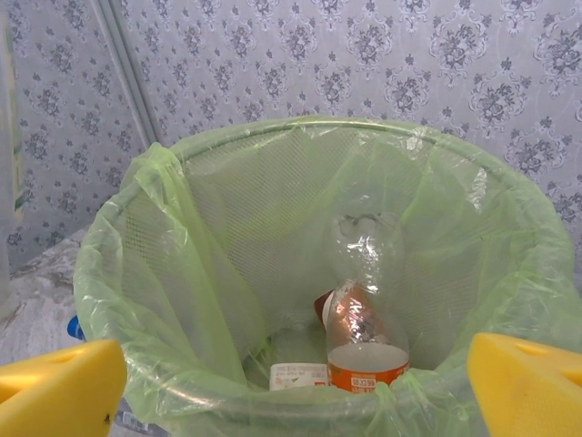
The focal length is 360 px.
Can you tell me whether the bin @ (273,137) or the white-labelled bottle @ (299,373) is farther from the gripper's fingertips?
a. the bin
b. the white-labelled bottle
b
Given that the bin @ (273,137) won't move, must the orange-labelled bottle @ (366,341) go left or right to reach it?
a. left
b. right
a
